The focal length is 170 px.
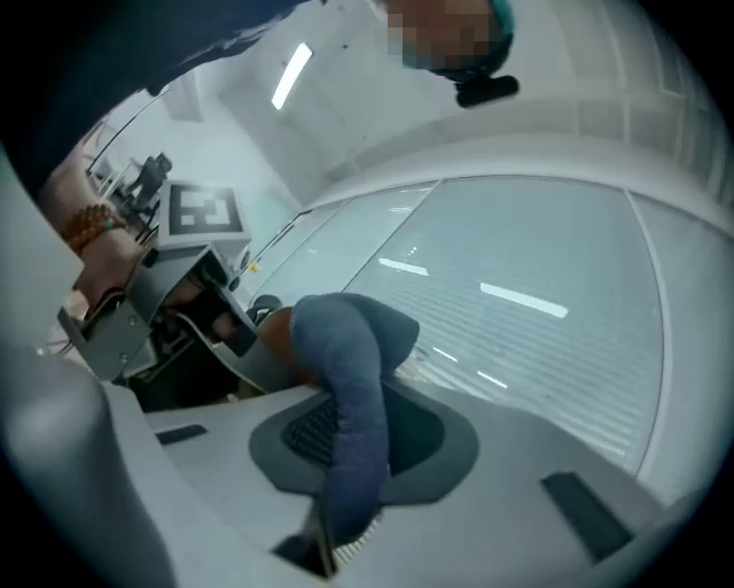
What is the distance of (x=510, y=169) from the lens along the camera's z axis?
0.643 metres

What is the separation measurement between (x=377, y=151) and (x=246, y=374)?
2.710 meters

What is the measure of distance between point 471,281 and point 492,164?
88.6 centimetres

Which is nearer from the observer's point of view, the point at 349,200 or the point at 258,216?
the point at 349,200

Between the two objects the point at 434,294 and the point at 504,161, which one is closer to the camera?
the point at 434,294

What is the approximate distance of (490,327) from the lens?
1.217 ft

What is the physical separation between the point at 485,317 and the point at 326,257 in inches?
35.64

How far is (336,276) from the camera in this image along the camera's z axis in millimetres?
850

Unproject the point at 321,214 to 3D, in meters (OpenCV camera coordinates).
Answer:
(-0.526, -0.904, 1.881)

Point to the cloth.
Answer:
[344,380]

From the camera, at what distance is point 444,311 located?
466mm

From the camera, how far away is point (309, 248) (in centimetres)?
133.4

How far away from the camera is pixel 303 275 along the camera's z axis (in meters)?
1.067

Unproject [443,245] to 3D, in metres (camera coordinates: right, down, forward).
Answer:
(0.291, -0.178, 0.616)

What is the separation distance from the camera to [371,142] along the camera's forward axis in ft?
6.259

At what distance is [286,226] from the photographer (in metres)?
2.860

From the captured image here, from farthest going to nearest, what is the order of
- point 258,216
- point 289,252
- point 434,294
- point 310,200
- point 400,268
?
point 310,200, point 258,216, point 289,252, point 400,268, point 434,294

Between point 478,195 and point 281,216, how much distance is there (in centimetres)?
311.9
